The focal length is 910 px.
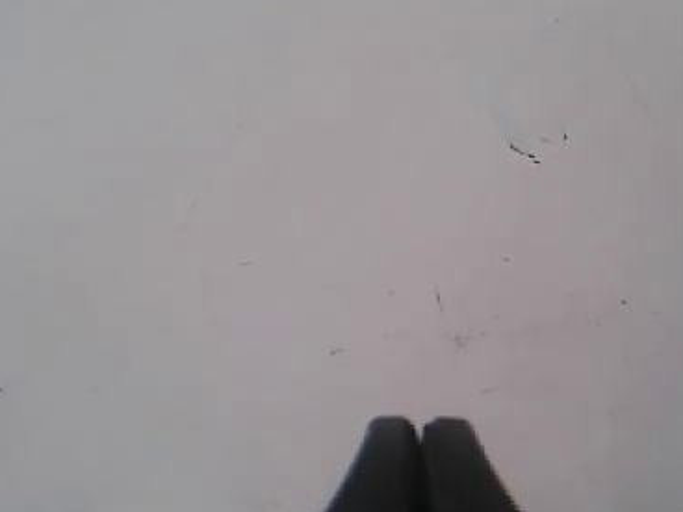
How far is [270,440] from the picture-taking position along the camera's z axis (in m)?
0.245

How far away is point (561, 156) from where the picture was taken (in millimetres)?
306

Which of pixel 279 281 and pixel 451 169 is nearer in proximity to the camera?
pixel 279 281

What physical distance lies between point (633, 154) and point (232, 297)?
142mm

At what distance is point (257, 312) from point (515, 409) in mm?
81

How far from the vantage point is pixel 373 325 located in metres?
0.267

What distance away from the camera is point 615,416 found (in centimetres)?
24.0

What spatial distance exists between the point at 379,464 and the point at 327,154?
0.224 meters

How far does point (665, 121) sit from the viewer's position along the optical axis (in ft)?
1.026

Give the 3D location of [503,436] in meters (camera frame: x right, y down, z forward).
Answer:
(0.043, 0.048, 0.239)

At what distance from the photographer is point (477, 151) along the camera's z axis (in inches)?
12.26

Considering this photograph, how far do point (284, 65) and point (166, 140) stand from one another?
5.7cm

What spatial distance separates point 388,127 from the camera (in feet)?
1.063

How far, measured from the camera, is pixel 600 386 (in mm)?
246

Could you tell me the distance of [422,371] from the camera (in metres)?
0.255

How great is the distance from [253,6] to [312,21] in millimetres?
28

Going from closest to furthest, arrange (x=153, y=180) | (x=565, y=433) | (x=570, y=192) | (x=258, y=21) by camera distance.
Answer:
(x=565, y=433), (x=570, y=192), (x=153, y=180), (x=258, y=21)

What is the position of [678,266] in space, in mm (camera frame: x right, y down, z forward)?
(102, 3, 270)

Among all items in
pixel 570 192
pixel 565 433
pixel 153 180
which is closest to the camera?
pixel 565 433

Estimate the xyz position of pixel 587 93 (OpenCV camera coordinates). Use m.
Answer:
(0.089, -0.059, 0.326)

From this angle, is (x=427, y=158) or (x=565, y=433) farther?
(x=427, y=158)

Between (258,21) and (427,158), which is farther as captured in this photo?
(258,21)

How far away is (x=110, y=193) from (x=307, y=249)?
7.4 centimetres
